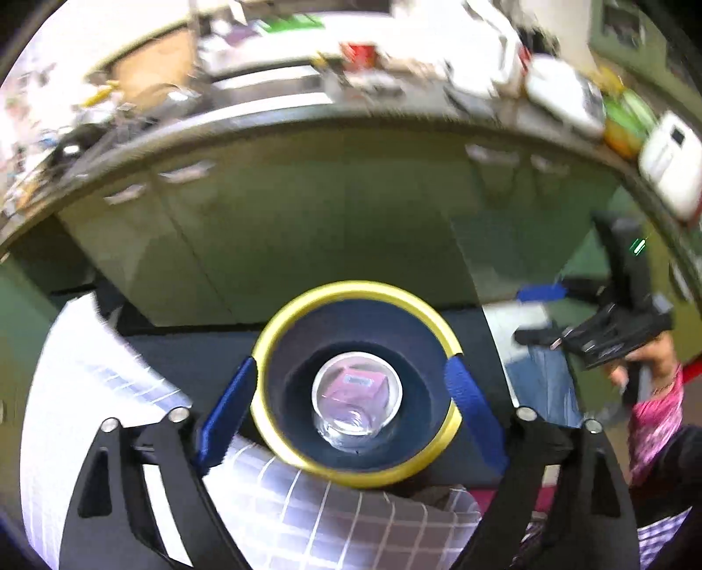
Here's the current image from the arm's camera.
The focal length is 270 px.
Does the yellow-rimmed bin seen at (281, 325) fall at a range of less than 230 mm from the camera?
nope

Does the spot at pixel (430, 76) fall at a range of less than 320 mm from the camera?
nope

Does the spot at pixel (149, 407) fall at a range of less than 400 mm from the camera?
yep

